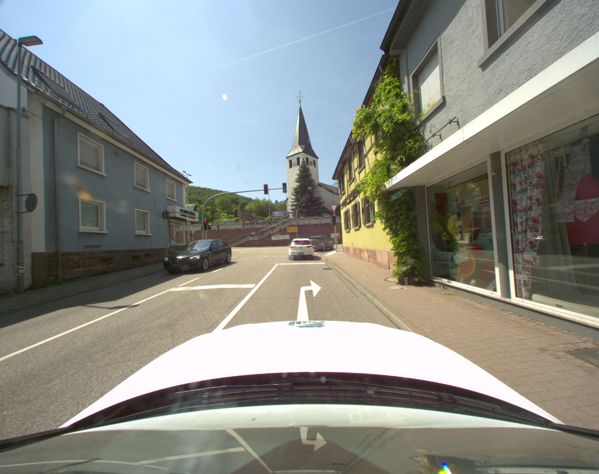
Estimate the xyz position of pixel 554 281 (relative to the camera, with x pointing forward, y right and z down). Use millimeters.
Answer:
(3734, 4177, 745)

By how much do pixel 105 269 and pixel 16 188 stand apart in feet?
14.7

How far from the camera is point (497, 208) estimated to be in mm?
3772

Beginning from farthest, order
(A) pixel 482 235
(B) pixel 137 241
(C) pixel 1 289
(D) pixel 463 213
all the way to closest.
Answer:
(B) pixel 137 241, (C) pixel 1 289, (D) pixel 463 213, (A) pixel 482 235

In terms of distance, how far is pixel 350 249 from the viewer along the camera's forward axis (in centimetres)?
1574

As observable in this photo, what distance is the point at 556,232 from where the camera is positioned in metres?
3.72

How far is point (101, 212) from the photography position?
10.6 metres

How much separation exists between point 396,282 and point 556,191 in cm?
369

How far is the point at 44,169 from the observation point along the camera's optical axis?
8128 millimetres

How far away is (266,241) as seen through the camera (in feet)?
144

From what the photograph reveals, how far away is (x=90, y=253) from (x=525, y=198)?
14.2 m

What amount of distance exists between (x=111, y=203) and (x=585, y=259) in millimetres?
16039

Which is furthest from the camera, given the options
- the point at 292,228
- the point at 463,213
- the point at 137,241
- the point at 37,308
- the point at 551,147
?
the point at 292,228

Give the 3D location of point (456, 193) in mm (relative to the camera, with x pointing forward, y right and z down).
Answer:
(6363, 4335, -1185)

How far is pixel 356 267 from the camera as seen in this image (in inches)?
381

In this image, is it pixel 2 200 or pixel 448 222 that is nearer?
pixel 448 222

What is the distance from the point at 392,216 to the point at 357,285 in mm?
2206

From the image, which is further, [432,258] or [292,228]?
[292,228]

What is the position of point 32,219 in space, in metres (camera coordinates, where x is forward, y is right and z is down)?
(7.60, -9.18, -0.53)

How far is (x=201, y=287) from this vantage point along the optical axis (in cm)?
701

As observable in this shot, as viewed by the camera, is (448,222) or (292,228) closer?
(448,222)

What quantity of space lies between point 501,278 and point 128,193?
15.8 m

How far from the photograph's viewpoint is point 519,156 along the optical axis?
3.56 meters
